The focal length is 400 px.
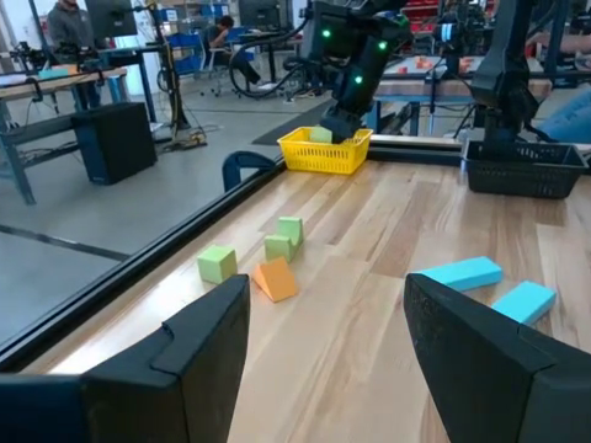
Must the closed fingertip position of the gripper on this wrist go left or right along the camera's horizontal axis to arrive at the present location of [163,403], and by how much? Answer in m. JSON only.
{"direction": "left", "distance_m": 0.028}

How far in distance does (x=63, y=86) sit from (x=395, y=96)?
265.3cm

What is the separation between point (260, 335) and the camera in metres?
0.350

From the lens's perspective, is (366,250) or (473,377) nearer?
(473,377)

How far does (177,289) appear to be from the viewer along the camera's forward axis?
42.0 cm

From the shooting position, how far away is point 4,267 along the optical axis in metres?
2.204

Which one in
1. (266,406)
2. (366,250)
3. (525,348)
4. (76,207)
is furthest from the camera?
(76,207)

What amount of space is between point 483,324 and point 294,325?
0.296m

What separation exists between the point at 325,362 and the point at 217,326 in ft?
0.864

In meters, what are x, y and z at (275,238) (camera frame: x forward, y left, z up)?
(0.450, 0.023, -0.019)

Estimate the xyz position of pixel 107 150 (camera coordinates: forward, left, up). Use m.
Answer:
(3.219, 1.517, 0.570)

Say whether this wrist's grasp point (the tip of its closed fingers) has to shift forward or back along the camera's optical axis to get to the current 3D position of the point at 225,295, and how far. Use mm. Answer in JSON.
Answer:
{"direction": "back", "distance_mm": 20}

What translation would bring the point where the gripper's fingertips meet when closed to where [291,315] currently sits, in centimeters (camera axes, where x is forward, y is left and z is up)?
(26.1, 1.5, -6.7)

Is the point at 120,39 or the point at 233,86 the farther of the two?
the point at 233,86

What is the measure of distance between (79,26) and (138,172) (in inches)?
55.30

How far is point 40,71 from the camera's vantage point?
317.2 centimetres

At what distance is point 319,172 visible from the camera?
2.356 ft

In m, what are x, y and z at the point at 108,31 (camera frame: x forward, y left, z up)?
(3.520, 1.650, 1.681)

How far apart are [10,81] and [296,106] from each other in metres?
2.764

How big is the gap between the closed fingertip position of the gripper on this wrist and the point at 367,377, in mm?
220

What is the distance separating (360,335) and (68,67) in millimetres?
3847

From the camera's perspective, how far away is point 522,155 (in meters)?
0.631

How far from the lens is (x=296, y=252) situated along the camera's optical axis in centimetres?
47.2

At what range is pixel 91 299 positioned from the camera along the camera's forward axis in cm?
39.5

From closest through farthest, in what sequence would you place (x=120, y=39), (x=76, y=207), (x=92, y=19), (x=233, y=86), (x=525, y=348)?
(x=525, y=348), (x=76, y=207), (x=92, y=19), (x=120, y=39), (x=233, y=86)

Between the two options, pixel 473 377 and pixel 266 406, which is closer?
pixel 473 377

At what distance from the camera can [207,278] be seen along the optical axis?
43.0cm
